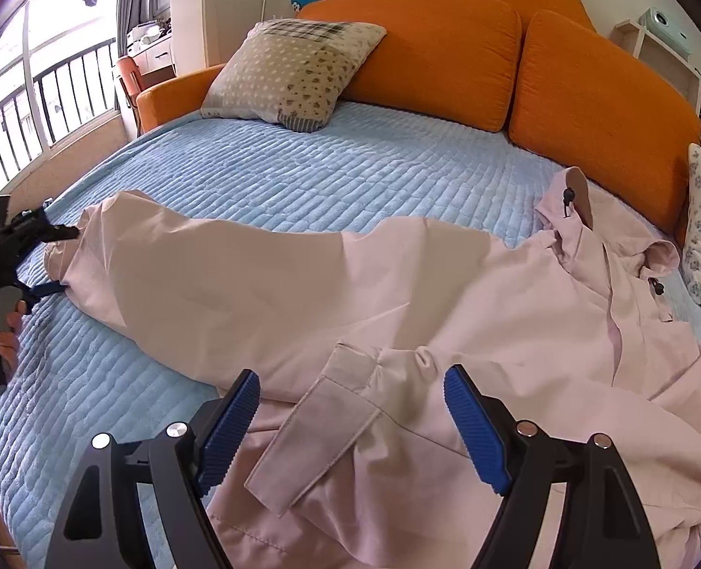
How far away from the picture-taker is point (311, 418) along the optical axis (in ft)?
0.472

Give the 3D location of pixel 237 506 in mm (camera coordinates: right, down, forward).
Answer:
(-67, 129, 124)

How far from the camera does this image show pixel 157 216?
0.218 m

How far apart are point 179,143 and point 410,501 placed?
731 millimetres

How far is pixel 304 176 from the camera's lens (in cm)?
40.6

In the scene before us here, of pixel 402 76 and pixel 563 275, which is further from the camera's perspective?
pixel 402 76

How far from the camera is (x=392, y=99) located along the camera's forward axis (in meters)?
0.672

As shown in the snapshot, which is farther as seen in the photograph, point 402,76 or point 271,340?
point 402,76

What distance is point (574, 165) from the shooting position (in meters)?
0.546

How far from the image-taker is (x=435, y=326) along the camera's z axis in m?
0.224

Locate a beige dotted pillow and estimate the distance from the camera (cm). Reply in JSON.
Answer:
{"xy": [292, 73], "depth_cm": 49.0}

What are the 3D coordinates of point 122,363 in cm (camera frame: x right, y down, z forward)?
(-21.2, 7.2, 20.1)

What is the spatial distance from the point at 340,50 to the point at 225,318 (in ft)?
2.098

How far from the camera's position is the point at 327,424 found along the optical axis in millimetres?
142

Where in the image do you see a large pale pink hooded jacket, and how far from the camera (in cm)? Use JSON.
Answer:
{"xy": [471, 308], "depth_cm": 23.6}

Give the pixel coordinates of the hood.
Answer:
(588,223)

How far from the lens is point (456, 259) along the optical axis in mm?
266

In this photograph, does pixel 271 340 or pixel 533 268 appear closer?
pixel 271 340

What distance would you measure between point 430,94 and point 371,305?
665 millimetres

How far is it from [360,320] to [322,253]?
0.080 meters

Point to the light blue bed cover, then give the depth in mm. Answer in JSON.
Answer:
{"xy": [306, 167], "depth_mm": 427}
